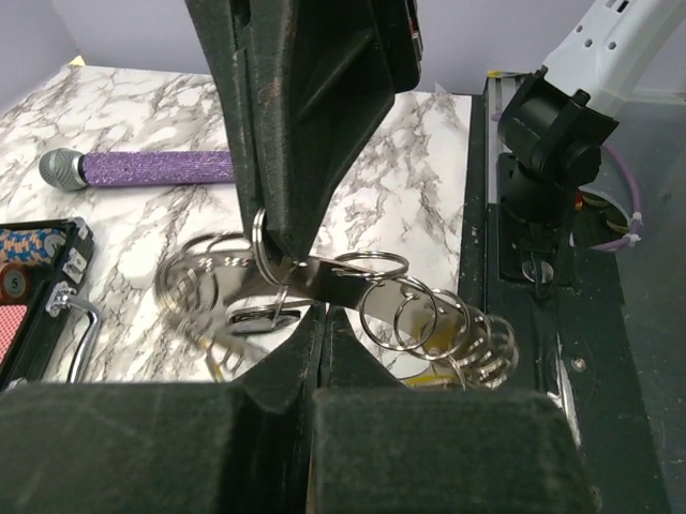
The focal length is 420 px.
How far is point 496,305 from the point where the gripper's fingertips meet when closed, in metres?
0.29

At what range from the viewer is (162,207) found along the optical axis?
1.639 ft

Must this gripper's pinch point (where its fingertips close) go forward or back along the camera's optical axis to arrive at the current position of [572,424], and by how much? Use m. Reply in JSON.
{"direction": "forward", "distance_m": 0.175}

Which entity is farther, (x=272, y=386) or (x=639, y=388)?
(x=639, y=388)

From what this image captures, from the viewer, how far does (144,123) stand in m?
0.61

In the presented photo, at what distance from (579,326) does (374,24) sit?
34.6 cm

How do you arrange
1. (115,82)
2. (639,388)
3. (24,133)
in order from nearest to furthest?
1. (639,388)
2. (24,133)
3. (115,82)

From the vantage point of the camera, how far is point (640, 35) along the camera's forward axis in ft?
1.00

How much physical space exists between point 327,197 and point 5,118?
2.496ft

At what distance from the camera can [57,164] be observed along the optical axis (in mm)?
492

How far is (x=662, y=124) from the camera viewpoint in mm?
563

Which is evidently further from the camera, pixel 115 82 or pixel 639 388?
pixel 115 82

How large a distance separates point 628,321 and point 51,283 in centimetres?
52.9

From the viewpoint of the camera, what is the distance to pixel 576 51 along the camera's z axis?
335mm

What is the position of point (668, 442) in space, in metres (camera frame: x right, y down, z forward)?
(0.243, 0.137, 0.314)

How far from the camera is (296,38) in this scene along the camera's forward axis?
0.344 ft

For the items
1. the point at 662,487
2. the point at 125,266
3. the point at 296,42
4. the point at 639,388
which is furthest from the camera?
the point at 125,266

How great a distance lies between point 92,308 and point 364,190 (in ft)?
1.03

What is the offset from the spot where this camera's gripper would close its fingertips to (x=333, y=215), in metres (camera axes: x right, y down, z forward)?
(-0.007, -0.072, 0.331)

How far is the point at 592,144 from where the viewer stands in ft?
1.14

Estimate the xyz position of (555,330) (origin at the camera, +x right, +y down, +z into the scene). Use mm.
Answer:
(189, 62, 377)

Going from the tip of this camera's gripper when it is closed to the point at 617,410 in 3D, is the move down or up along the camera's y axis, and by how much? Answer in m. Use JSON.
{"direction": "down", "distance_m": 0.099}

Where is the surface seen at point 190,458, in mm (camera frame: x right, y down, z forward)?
(-12, 15, 31)

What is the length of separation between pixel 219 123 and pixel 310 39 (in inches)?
21.22

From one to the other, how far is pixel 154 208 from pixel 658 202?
585 mm

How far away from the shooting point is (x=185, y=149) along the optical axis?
0.57m
